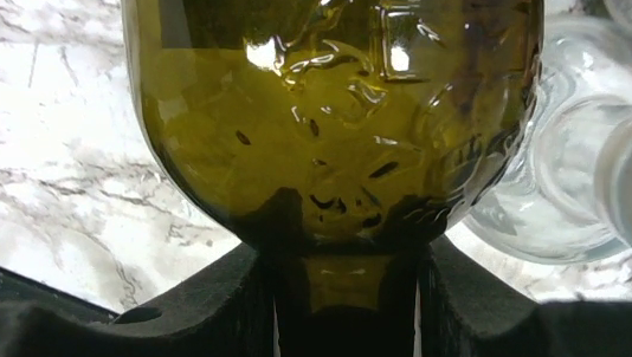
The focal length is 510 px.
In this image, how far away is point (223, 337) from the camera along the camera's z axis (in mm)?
75

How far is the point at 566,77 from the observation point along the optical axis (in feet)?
0.504

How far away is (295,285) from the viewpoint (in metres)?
0.098

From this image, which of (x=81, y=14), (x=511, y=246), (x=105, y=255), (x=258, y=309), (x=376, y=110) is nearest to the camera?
(x=376, y=110)

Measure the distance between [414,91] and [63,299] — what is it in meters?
0.364

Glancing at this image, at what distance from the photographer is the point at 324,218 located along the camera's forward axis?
0.079 m

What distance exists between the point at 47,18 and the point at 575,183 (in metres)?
0.327

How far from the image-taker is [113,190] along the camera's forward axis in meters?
0.349

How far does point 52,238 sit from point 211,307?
322mm

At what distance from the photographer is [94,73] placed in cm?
33.6

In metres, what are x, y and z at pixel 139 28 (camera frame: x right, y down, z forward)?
(-0.028, -0.024, 0.083)

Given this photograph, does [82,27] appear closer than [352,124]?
No

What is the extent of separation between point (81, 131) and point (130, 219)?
0.064 meters

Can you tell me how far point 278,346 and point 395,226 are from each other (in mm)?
49

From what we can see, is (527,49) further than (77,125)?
No

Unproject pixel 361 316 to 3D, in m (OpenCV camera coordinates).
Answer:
(0.009, 0.025, 0.095)

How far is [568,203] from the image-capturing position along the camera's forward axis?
0.151 m

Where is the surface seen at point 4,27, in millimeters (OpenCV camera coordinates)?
(-195, -95, 339)

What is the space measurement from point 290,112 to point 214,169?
0.018 meters

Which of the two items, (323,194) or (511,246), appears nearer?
(323,194)

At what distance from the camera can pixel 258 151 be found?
0.250 feet

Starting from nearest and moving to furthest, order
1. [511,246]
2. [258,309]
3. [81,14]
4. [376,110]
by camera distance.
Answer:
[376,110] < [258,309] < [511,246] < [81,14]

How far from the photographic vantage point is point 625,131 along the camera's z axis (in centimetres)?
9.9
